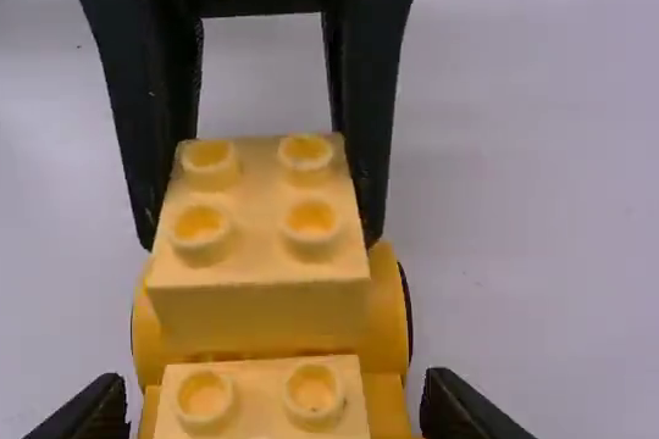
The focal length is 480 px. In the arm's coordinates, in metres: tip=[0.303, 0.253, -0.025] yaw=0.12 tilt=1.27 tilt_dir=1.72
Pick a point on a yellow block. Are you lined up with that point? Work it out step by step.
Yellow block: at (256, 434)
Going straight down, the gripper lands at: (279, 399)
Offset right in the image ≈ -0.002 m
Offset up in the image ≈ -0.015 m
Image right, in the arm's axes = (cos(yaw), sin(yaw)) = (cos(0.12), sin(0.12)) = (0.993, 0.120)
Image up, in the arm's axes = (-sin(yaw), cos(yaw)) = (-0.120, 0.993)
Move = offset right · image right + offset up · image up = -0.002 · (0.993, 0.120) + (-0.015) · (-0.120, 0.993) = (0.000, -0.015) m
New position = tip + move = (0.303, 0.253) + (0.000, -0.015) = (0.303, 0.238) m
Length of the move = √(0.000² + (-0.015)²) = 0.015 m
Lined up (within 0.02 m)? 0.015 < 0.02, so yes
